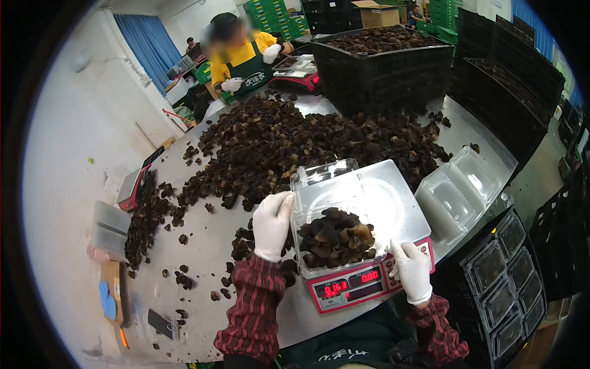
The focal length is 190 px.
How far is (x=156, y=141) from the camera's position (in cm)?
195.2

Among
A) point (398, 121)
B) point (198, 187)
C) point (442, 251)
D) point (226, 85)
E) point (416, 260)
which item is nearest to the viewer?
point (416, 260)

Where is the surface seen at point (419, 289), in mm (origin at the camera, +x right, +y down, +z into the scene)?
(180, 160, 249)

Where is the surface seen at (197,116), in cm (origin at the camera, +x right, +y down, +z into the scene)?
(-205.8, -139.6, 273.4)

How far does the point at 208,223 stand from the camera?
630 millimetres

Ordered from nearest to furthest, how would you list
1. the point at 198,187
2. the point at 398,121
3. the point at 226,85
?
1. the point at 398,121
2. the point at 198,187
3. the point at 226,85

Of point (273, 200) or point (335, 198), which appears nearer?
point (273, 200)

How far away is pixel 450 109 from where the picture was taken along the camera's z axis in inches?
25.05

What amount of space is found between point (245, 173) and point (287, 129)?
0.769 feet

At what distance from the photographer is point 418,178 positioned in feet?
1.64

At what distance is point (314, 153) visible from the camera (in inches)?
25.09

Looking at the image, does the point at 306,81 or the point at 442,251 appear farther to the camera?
the point at 306,81

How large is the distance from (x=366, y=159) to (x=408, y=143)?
169 millimetres

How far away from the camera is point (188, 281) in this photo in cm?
51.0

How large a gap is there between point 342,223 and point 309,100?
0.76 metres

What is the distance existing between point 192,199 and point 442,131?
3.552 ft

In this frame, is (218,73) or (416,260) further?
(218,73)

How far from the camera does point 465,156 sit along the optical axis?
16.87 inches

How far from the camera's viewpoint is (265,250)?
0.992 feet

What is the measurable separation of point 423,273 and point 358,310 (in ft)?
0.71

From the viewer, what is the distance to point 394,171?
446 mm

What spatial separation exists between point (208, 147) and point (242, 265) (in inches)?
30.07

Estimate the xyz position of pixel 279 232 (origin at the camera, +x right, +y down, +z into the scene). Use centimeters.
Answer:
(-5.5, 6.4, 31.1)
